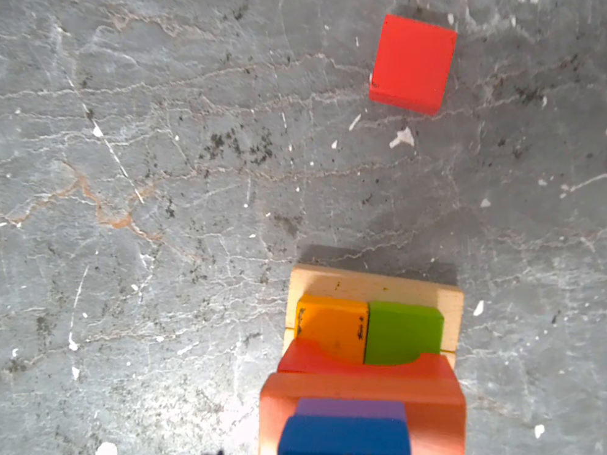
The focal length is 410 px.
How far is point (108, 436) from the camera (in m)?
0.198
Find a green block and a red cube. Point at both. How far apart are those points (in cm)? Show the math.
Green block: pixel (404, 330), depth ≈ 16.2 cm
Red cube: pixel (412, 63), depth ≈ 16.8 cm
Difference across the image ≈ 10.0 cm
Depth difference = 16.8 − 16.2 = 0.6 cm
Distance = √(difference across the image² + depth difference²) = √(10.0² + 0.6²) = 10.0 cm
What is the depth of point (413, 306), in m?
0.168
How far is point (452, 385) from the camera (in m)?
0.128
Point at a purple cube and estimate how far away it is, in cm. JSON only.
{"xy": [349, 408], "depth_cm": 11.0}
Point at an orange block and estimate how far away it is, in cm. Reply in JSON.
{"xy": [334, 327], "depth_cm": 16.3}
